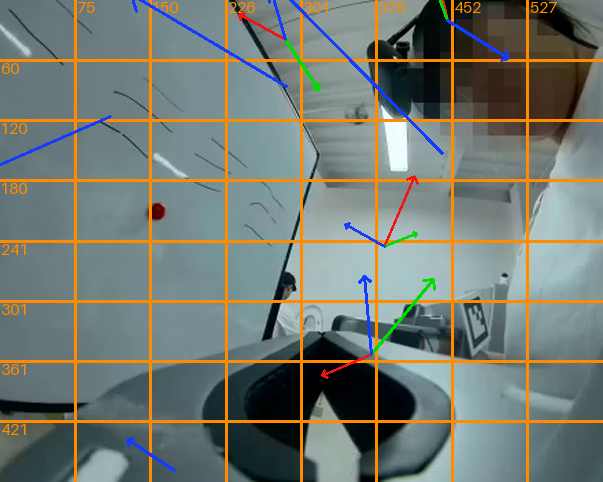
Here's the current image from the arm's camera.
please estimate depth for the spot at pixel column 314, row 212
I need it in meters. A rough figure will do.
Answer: roughly 3.0 metres
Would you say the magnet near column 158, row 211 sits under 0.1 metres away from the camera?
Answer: no
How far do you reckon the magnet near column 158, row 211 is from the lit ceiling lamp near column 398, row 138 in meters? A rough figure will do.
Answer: roughly 1.9 metres
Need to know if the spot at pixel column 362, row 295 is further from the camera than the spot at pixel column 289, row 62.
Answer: yes
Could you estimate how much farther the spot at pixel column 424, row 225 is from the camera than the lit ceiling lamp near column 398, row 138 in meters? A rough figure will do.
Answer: roughly 0.9 metres
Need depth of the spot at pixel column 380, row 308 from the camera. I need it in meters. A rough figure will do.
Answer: roughly 2.2 metres
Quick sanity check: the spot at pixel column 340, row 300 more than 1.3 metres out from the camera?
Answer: yes
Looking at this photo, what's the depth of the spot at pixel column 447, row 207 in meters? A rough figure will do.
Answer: roughly 2.4 metres
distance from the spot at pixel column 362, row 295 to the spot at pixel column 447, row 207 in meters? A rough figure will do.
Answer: roughly 1.7 metres
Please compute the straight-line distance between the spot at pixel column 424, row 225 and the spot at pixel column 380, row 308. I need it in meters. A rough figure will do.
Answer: roughly 1.2 metres
